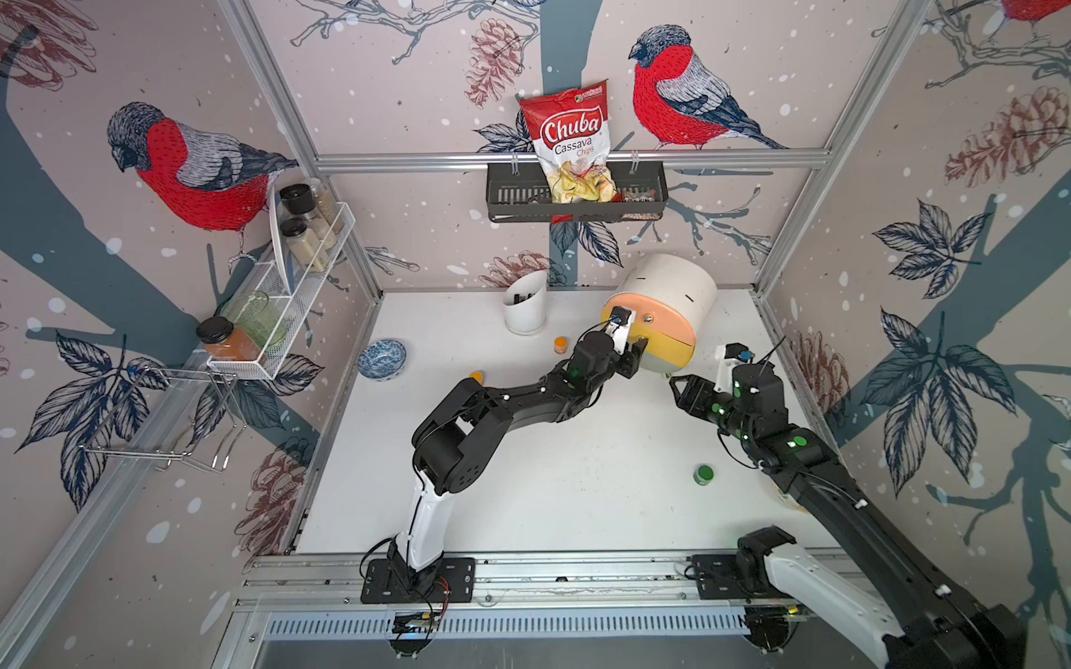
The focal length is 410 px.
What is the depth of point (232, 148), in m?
0.734
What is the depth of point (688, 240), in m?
1.176
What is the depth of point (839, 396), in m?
0.955
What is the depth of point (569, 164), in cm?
84.9
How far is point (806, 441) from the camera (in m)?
0.553
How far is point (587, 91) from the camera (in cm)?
79.9
